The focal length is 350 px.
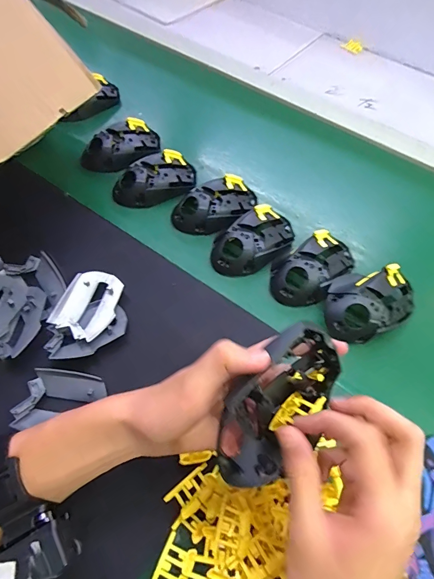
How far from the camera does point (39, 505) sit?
25.9 centimetres

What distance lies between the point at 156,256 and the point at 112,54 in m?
0.550

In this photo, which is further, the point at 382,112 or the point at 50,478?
the point at 382,112

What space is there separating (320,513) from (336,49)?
87.0 cm

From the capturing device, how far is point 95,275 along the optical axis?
0.398 m

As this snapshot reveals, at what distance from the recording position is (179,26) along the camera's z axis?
0.879m

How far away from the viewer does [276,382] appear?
0.269 metres

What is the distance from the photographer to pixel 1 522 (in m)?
0.254

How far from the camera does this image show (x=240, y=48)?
974 mm

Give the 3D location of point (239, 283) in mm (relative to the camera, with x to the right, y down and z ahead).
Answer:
(27, -8, 436)

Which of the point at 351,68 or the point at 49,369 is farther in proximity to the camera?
the point at 351,68

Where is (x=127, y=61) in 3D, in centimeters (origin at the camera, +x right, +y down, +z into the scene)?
(-18.3, -46.7, 72.7)

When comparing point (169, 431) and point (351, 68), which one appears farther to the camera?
point (351, 68)

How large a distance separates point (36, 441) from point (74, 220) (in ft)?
0.884

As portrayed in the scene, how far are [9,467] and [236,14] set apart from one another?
107.9 cm

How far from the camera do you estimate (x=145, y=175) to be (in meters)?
0.475

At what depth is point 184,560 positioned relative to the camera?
0.284 m

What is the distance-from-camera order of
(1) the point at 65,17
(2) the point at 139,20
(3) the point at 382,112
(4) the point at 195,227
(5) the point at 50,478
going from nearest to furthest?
(5) the point at 50,478
(4) the point at 195,227
(3) the point at 382,112
(1) the point at 65,17
(2) the point at 139,20

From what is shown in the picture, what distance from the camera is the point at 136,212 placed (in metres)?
0.491

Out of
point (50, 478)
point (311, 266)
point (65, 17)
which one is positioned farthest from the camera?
point (65, 17)

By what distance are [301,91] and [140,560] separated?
28.91 inches

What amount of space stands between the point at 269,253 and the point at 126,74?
56.9cm

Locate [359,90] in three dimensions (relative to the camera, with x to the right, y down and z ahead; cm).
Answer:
(27.7, -38.7, 68.9)
